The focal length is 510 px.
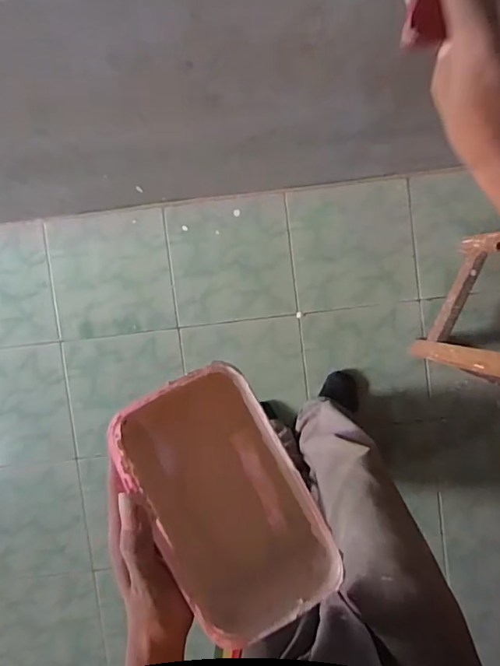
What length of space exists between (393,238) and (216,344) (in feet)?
1.636

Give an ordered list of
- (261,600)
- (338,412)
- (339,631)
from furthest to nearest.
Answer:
(338,412) → (339,631) → (261,600)

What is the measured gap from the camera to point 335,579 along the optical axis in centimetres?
36.6

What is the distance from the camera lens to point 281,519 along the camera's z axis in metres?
0.430

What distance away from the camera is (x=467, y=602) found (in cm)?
128.7

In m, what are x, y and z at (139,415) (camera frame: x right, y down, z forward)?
(-0.089, 0.067, 0.417)

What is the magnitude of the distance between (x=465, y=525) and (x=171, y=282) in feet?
3.119

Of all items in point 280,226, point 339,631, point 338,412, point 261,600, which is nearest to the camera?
point 261,600

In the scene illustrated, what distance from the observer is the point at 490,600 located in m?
1.265

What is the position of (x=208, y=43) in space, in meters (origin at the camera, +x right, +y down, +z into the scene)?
(-0.042, -0.294, 0.524)

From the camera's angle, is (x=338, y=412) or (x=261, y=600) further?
(x=338, y=412)

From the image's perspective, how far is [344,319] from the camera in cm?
125.8

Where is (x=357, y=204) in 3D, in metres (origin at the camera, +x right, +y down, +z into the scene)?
(0.253, -0.304, 1.216)

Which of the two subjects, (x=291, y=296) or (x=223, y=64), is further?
(x=291, y=296)

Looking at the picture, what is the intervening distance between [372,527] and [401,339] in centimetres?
66.9

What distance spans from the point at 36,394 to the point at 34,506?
28.8cm

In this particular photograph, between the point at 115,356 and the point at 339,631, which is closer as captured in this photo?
the point at 339,631

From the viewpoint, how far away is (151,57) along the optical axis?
0.539 metres

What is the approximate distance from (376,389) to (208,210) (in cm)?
60.5

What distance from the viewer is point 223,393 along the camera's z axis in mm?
432

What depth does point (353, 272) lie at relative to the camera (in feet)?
4.073

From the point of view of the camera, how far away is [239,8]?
0.477m

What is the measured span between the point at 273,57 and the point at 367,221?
28.01 inches
